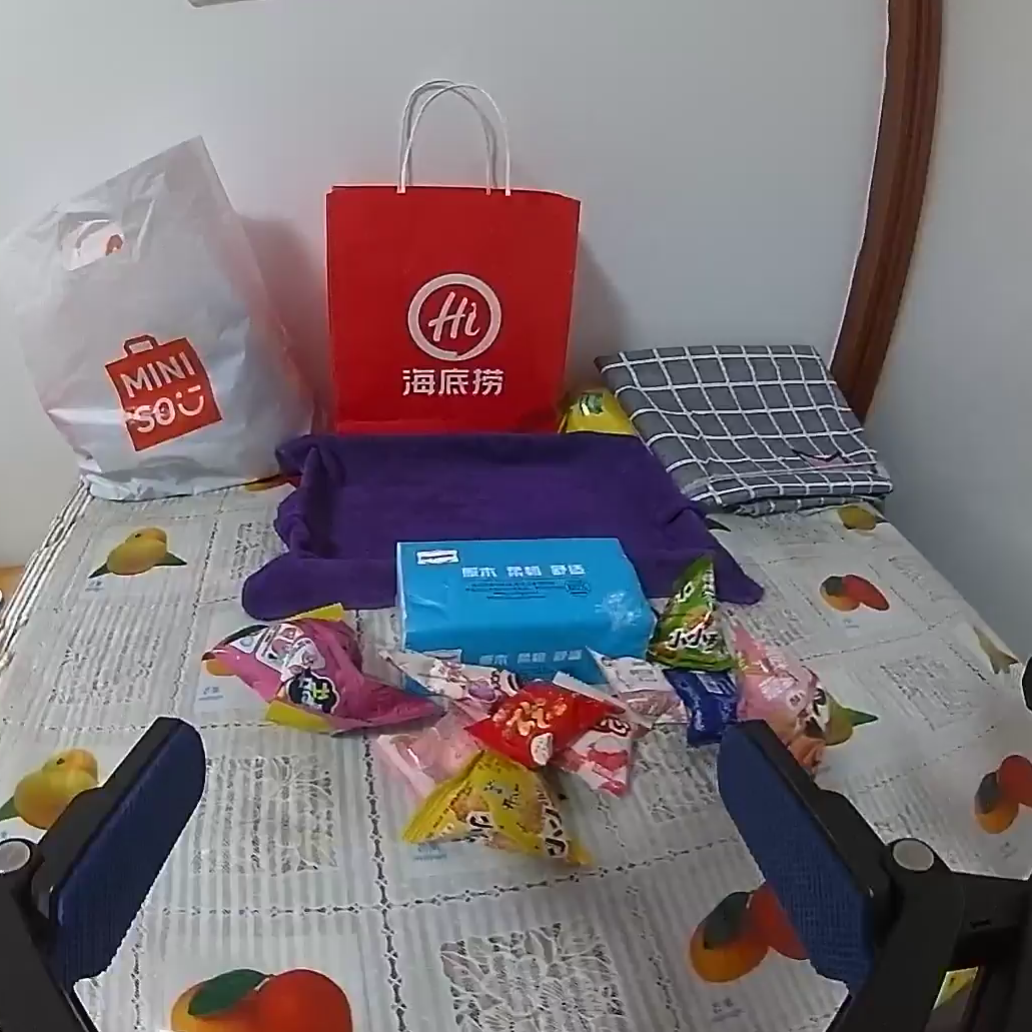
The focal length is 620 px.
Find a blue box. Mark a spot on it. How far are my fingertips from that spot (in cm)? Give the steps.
Where the fingertips would meet: at (463, 709), depth ≈ 13.1 cm
Blue box: at (521, 605), depth ≈ 36.1 cm
Ahead = object depth - fingertip depth = 36.1 - 13.1 = 23.0 cm
Right of the fingertips ≈ 3.4 cm
Down from the fingertips ≈ -0.2 cm
Total distance = sqrt(ahead^2 + right^2 + down^2) = sqrt(23.0^2 + 3.4^2 + (-0.2)^2) = 23.3 cm
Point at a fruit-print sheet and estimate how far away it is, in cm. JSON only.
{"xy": [314, 980], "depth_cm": 22.3}
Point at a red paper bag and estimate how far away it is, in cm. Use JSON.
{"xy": [448, 284], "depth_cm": 51.0}
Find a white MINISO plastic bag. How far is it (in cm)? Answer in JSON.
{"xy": [148, 329], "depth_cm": 44.2}
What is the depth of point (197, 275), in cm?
42.4
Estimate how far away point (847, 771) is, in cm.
32.1
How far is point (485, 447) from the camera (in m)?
0.60
